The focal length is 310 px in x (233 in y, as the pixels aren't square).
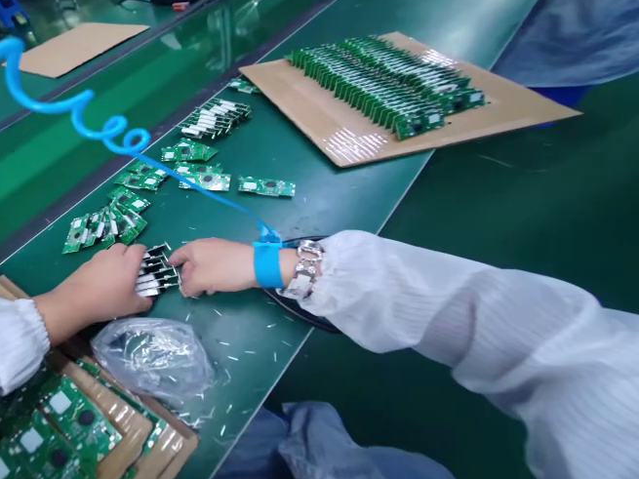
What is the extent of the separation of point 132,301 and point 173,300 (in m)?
0.063

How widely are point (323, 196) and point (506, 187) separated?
182.1 cm

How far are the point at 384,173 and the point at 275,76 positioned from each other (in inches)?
12.15

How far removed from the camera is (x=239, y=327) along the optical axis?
33.5 centimetres

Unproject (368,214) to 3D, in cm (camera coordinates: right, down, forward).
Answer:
(5.3, -4.2, 45.5)

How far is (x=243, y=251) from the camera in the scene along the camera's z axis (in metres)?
0.275

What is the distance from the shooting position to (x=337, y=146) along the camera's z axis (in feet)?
1.554

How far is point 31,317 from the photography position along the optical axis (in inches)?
6.61

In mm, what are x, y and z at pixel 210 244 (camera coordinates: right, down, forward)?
(-89, 10, 281)

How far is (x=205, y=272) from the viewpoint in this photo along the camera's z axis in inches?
10.57

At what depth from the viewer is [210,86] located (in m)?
0.541

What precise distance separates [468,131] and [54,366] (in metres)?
0.628

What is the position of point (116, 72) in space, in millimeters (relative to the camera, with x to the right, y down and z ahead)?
(-408, -510, 550)

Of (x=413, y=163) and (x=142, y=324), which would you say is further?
(x=413, y=163)

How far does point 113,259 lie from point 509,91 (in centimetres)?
62.0

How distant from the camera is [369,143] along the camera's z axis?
0.494 metres

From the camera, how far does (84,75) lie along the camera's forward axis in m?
0.527

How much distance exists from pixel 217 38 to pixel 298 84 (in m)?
0.719

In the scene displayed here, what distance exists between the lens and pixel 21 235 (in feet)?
1.020
